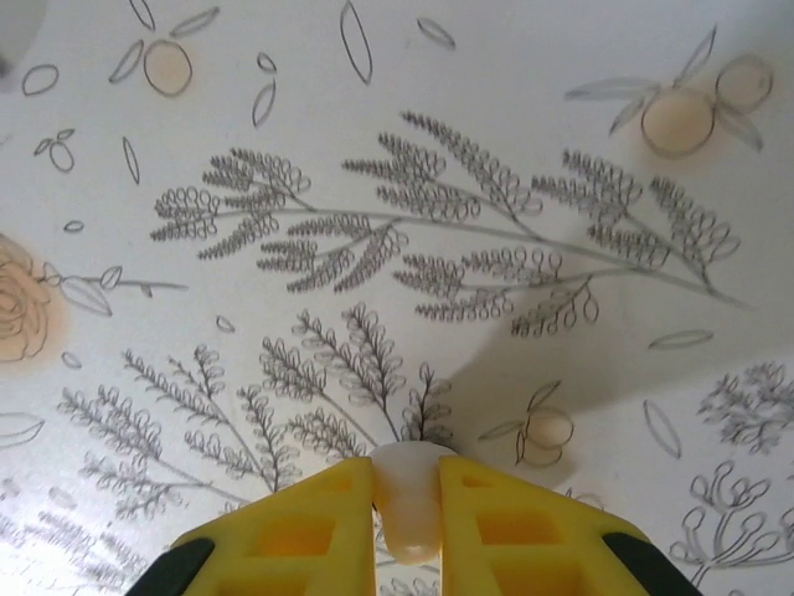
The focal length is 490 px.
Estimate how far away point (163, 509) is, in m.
0.11
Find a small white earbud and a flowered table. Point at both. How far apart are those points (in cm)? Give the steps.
Small white earbud: at (408, 523), depth ≈ 8.9 cm
Flowered table: at (496, 149), depth ≈ 8.5 cm
Difference across the image ≈ 6.9 cm
Depth difference = 8.9 − 8.5 = 0.4 cm
Straight-line distance = √(difference across the image² + depth difference²) = √(6.9² + 0.4²) = 6.9 cm
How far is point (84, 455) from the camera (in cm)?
11.2
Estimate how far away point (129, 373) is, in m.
0.10
